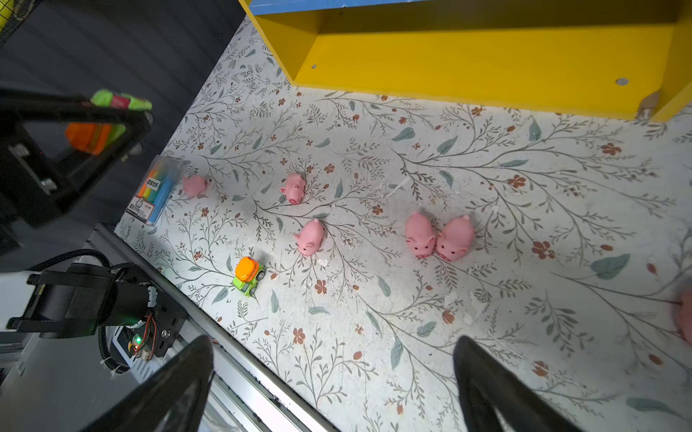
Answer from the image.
- point [616, 332] z-depth: 210 mm
- point [61, 59] z-depth: 471 mm
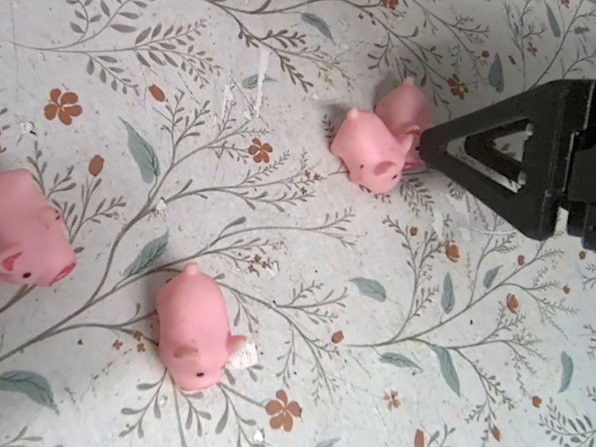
- point [565, 248] z-depth: 421 mm
- point [418, 273] z-depth: 330 mm
